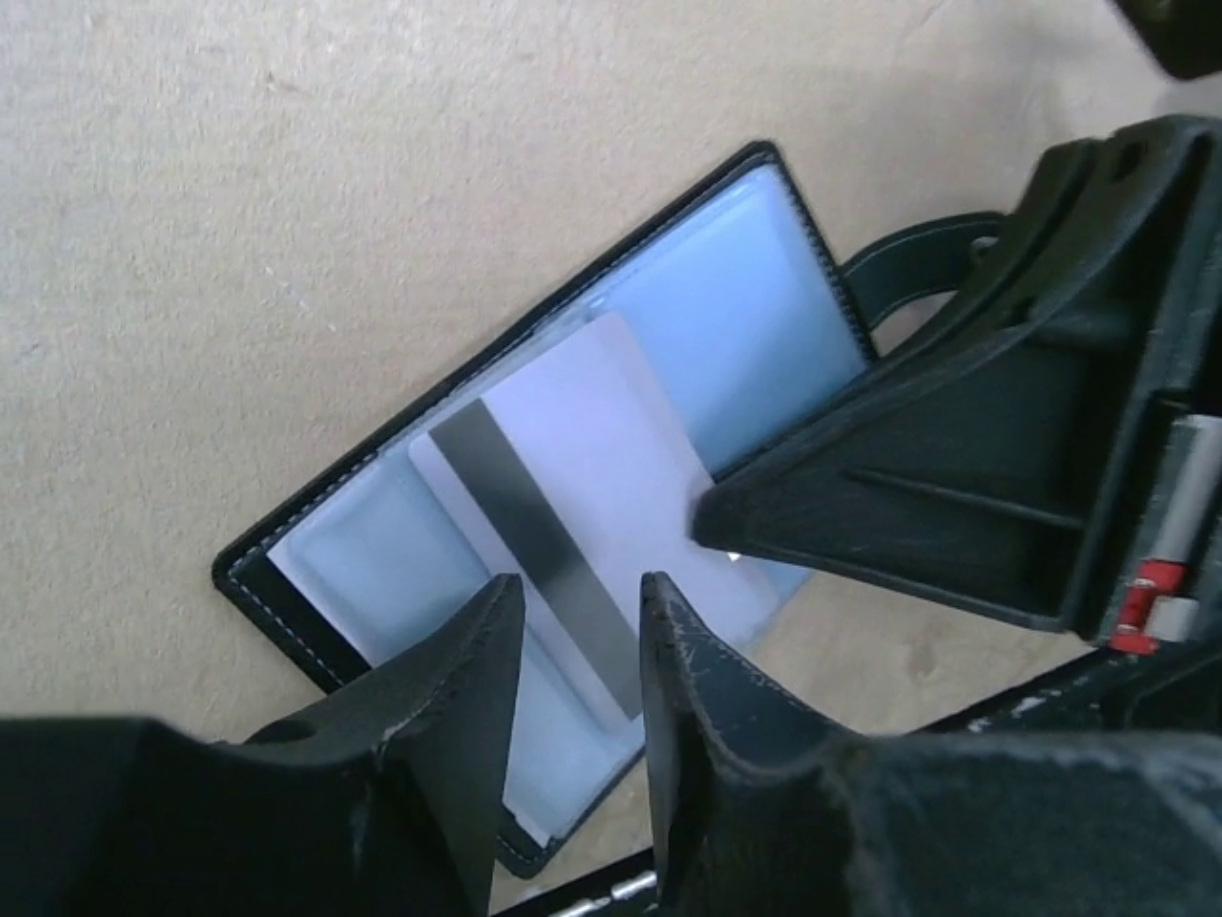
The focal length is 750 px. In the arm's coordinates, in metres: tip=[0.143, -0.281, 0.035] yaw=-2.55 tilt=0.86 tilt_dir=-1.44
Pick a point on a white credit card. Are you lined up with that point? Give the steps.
White credit card: at (569, 476)
Going straight down, the gripper lands at: (539, 569)
Error right in the image ≈ 0.007 m
Error up in the image ≈ 0.021 m
Image right, in the arm's axes = (cos(yaw), sin(yaw)) = (cos(-2.55), sin(-2.55)) = (-0.830, -0.558)
Image up, in the arm's axes = (-sin(yaw), cos(yaw)) = (0.558, -0.830)
Move = error right · image right + error up · image up = 0.007 · (-0.830, -0.558) + 0.021 · (0.558, -0.830) = (0.006, -0.021) m
Goal = tip + move = (0.143, -0.281) + (0.006, -0.021) = (0.149, -0.302) m
Length of the move = √(0.006² + (-0.021)²) = 0.022 m
Lined up (within 0.02 m)? 0.022 ≥ 0.02, so no
